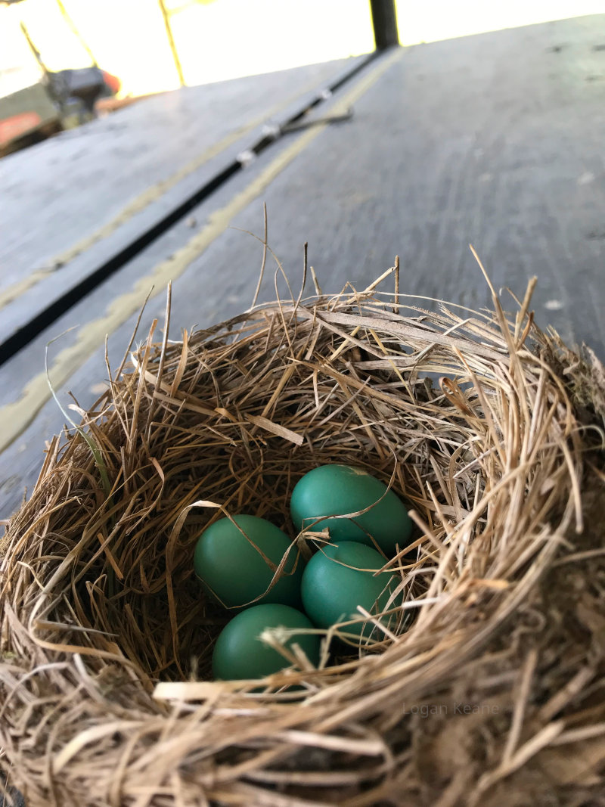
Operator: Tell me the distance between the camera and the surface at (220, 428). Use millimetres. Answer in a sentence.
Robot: Measured from the camera, the surface at (220, 428) is 207 mm away.
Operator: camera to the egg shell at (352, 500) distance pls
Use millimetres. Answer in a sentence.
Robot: In this image, the depth of the egg shell at (352, 500) is roughly 187 mm.
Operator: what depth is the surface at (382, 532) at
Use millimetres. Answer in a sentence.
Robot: In this image, the depth of the surface at (382, 532) is roughly 189 mm.
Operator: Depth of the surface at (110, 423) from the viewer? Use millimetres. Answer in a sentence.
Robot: The distance from the camera to the surface at (110, 423) comes out to 196 mm.
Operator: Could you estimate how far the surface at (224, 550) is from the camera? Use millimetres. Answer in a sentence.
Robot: The surface at (224, 550) sits 182 mm from the camera.
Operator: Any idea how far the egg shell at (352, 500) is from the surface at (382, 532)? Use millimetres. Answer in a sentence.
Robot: A straight line from the egg shell at (352, 500) to the surface at (382, 532) would be 10 mm long.
